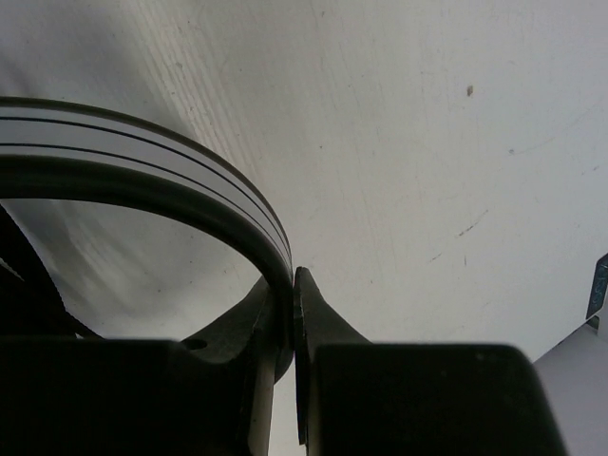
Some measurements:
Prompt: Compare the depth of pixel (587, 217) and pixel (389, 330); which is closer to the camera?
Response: pixel (389, 330)

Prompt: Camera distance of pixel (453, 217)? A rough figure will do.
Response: ~291 millimeters

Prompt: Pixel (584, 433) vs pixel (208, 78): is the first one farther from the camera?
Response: yes

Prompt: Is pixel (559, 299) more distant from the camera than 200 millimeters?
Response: yes

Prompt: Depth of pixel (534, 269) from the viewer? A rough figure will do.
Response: ~381 millimeters

